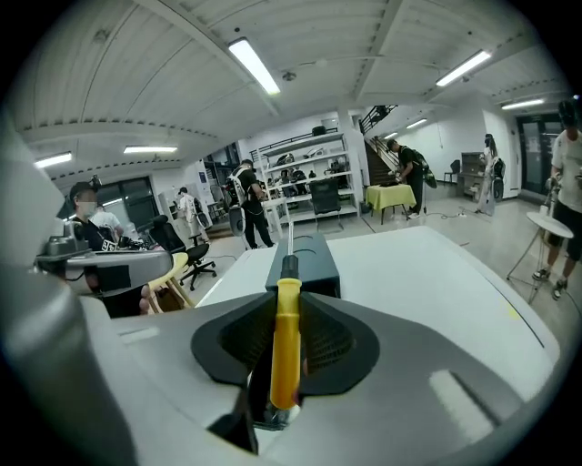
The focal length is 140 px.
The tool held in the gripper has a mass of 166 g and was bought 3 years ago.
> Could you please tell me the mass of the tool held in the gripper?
166 g
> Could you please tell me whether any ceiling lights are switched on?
Yes, they are.
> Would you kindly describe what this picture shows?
A gripper with black jaws holds a yellow-handled tool over a white table, with several people, chairs, shelves and other tables in the room behind.
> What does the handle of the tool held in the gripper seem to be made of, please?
Plastic
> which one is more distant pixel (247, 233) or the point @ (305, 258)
Pixel (247, 233).
